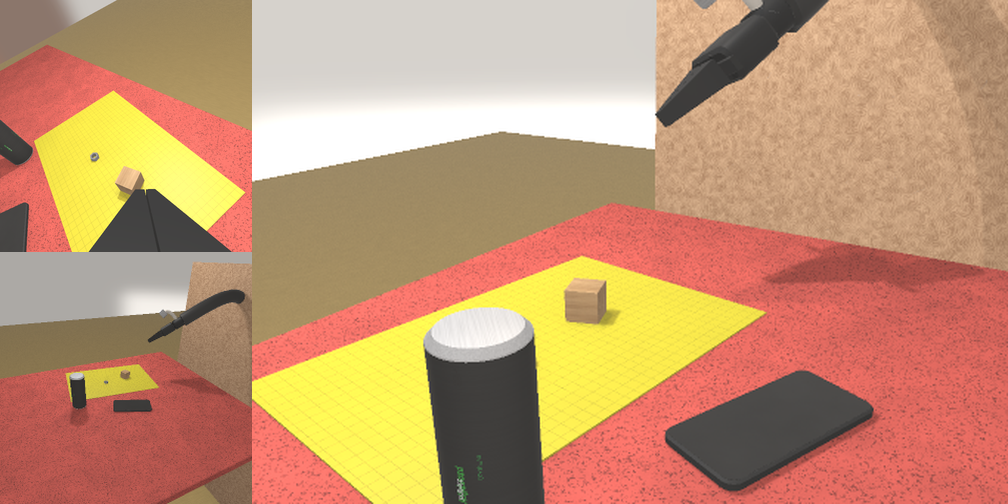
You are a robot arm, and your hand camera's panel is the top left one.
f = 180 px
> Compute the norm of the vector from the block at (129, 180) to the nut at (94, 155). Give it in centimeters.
11.8 centimeters
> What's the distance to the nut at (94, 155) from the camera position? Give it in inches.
14.7 inches
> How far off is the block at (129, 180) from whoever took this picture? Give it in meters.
0.283 meters
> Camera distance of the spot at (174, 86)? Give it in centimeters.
175.7 centimeters
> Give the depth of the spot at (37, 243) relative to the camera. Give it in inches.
11.5 inches
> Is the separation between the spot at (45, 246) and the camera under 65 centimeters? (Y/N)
Y
